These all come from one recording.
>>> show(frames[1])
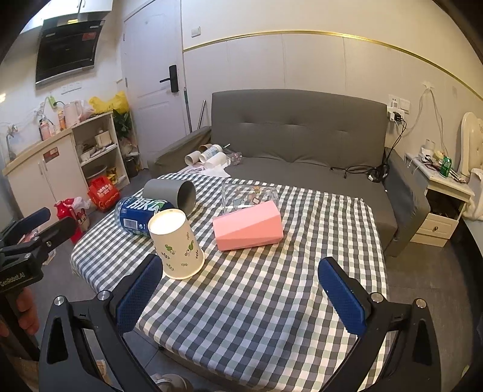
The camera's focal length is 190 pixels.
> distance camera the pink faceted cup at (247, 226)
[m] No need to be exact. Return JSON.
{"answer_m": 0.26}
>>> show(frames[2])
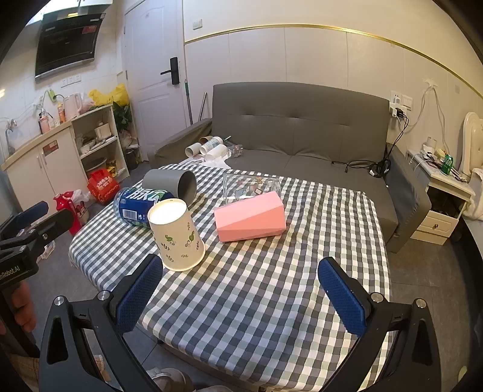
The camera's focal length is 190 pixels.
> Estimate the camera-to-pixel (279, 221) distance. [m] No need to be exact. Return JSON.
{"answer_m": 0.25}
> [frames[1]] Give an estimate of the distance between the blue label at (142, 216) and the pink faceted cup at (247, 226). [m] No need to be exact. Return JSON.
{"answer_m": 0.17}
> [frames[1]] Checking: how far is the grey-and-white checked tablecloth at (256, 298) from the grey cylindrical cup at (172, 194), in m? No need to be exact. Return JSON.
{"answer_m": 0.23}
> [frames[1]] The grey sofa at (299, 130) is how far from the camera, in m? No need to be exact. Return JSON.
{"answer_m": 1.01}
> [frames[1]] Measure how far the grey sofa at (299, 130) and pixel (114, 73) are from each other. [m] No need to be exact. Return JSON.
{"answer_m": 2.16}
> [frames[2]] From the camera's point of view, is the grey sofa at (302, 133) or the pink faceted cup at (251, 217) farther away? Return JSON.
{"answer": "grey sofa"}
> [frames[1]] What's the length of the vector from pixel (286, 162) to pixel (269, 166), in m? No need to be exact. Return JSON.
{"answer_m": 0.12}
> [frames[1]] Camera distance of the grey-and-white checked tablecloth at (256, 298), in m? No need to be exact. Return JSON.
{"answer_m": 0.21}
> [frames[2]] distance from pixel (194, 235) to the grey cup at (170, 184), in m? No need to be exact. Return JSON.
{"answer_m": 0.13}
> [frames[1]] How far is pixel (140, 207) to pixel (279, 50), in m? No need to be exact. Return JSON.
{"answer_m": 1.22}
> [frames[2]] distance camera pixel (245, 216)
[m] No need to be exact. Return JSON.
{"answer_m": 0.25}
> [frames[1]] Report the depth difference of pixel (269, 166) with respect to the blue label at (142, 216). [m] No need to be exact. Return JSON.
{"answer_m": 0.76}
